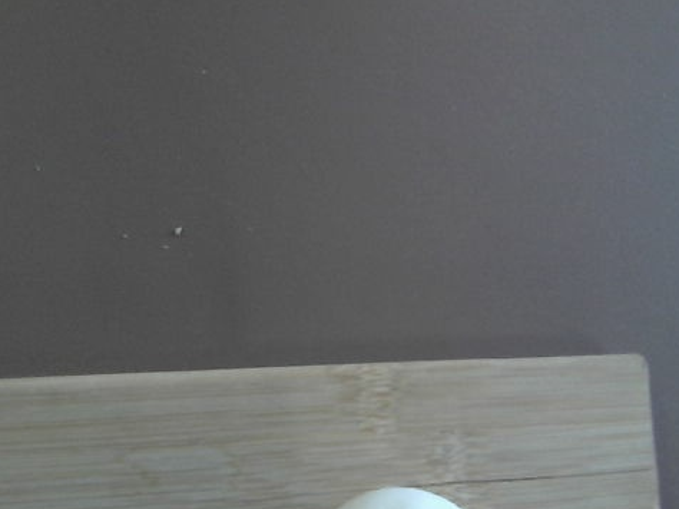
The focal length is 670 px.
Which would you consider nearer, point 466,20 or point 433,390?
point 433,390

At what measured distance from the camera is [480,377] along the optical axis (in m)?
0.192

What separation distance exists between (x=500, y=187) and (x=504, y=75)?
40 mm

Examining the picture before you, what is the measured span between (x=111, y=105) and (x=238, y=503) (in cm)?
12.5

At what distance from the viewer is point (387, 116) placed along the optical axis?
0.223 metres

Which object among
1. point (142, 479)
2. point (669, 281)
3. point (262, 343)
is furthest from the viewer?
point (669, 281)

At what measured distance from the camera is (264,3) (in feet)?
0.738

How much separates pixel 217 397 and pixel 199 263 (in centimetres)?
4.4

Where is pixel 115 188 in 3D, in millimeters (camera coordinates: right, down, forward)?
(-68, -20, 205)

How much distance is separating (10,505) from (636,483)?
17.3cm

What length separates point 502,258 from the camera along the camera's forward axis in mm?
218

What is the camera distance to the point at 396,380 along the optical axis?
188mm

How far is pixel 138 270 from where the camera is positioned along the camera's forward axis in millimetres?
201

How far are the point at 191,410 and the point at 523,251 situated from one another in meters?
0.117

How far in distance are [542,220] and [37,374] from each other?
0.538 feet

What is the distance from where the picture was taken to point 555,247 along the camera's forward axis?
0.222 metres

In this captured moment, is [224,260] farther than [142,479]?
Yes

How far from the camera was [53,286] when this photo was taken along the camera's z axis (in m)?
0.196

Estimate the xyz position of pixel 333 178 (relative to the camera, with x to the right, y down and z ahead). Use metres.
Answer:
(-0.002, -0.024, 0.216)

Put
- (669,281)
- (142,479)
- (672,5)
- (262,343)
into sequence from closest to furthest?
(142,479), (262,343), (669,281), (672,5)

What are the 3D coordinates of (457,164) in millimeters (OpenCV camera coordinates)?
(39, -30, 223)

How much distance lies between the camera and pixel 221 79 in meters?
0.217

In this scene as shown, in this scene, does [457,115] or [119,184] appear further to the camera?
[457,115]
